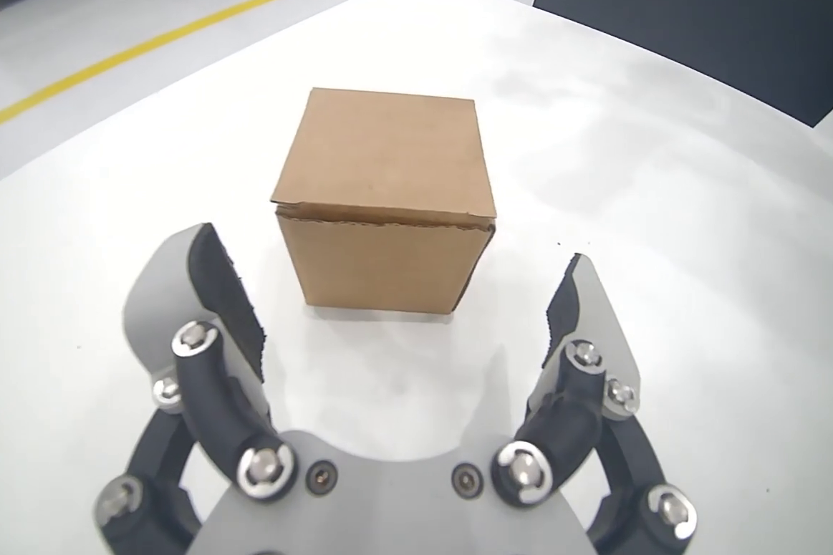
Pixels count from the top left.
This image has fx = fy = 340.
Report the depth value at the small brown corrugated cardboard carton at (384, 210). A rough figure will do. Roughly 12 cm.
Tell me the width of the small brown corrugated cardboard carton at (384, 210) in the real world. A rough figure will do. About 8 cm across.
